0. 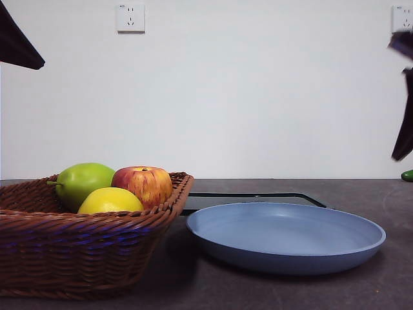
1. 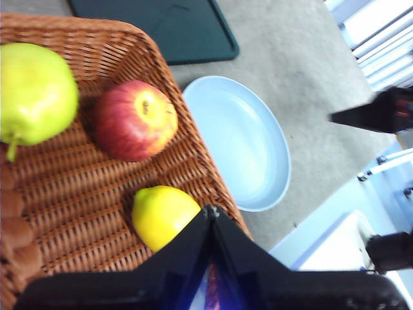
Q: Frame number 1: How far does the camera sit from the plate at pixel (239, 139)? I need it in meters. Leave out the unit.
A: 0.439
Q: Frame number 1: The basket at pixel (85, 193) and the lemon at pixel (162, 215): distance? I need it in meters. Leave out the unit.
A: 0.078
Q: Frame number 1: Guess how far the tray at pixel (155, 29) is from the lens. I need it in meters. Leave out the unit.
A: 0.411
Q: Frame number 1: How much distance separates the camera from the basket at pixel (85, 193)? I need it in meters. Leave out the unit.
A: 0.269
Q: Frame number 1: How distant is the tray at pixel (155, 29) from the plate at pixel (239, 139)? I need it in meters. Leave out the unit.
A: 0.196
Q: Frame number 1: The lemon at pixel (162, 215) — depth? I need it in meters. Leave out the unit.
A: 0.252
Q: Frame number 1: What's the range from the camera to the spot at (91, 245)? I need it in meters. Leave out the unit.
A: 0.257
